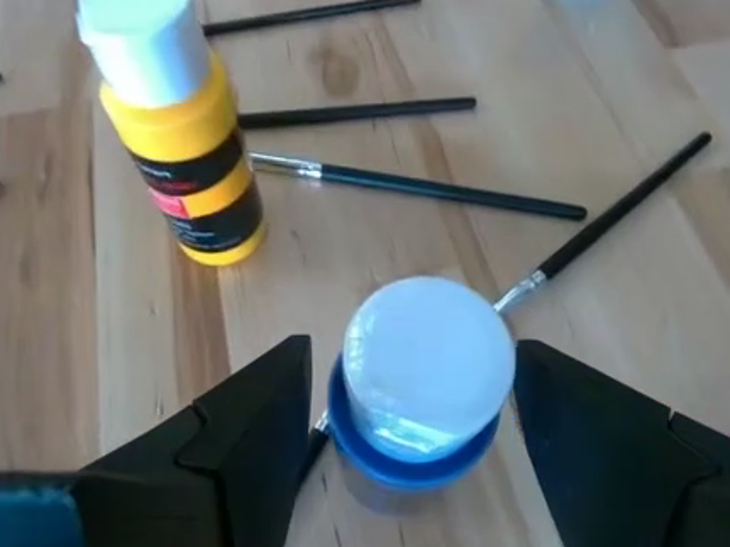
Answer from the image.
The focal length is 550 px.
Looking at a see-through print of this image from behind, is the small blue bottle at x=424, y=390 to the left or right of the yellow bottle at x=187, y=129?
Left.

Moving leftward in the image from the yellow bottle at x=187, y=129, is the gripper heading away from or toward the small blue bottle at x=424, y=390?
Away from.

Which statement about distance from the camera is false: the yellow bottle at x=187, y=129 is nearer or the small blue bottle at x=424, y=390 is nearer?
The yellow bottle is nearer.

